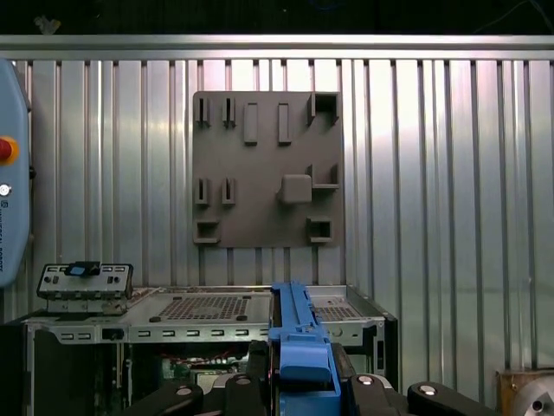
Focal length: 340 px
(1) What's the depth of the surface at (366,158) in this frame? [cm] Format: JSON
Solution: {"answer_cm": 49.4}
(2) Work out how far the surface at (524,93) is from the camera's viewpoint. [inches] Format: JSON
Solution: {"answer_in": 19.8}
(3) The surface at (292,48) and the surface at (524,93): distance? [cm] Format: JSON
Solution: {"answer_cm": 35.0}
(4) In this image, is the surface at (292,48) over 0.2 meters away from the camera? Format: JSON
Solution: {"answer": true}
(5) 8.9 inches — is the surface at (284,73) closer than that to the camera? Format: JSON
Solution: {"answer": false}
